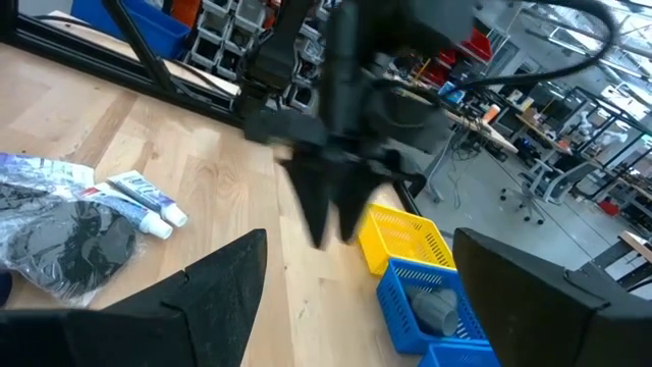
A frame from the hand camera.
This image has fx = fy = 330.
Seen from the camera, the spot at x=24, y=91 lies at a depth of 42cm.
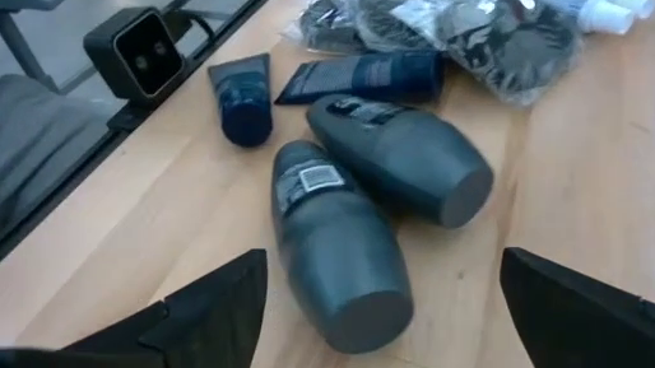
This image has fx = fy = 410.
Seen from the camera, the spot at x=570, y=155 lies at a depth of 21cm.
